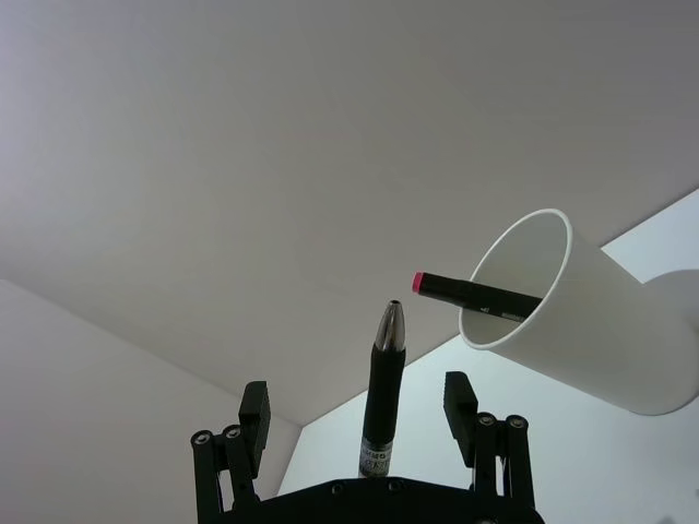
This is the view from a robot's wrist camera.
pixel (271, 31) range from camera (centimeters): 30.8
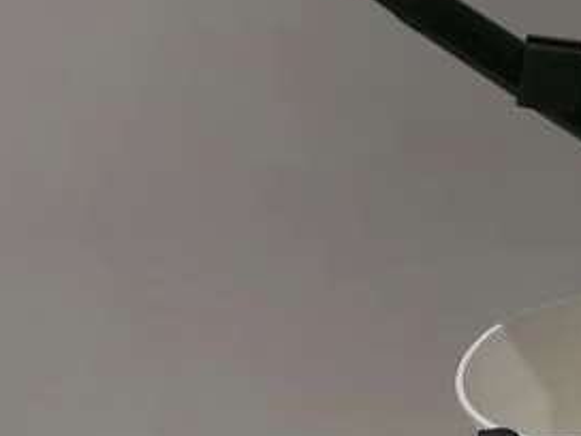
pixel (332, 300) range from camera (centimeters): 38.8
